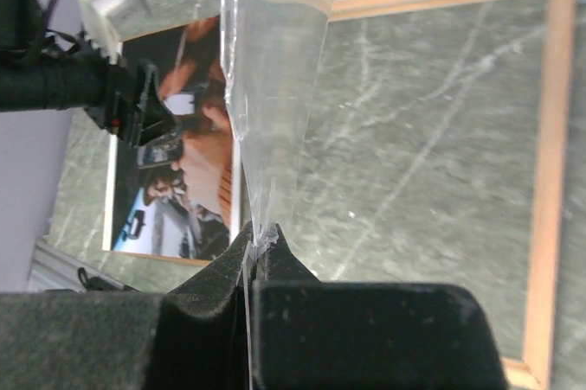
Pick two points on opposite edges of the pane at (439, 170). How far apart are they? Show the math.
Real span: about 26.5 cm
Edge pixels: (305, 160), (532, 177)
Span in pixels = sqrt((532 - 305)^2 + (177 - 160)^2) = 228 px
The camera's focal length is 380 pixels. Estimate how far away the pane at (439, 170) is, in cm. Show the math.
Distance from the camera = focal length * real span / span in pixels = 380 * 26.5 / 228 = 44.2 cm
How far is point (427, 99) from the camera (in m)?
0.455
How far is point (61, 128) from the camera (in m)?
0.775
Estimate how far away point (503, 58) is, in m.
0.420
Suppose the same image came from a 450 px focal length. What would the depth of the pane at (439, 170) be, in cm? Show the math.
Distance from the camera = focal length * real span / span in pixels = 450 * 26.5 / 228 = 52.3 cm
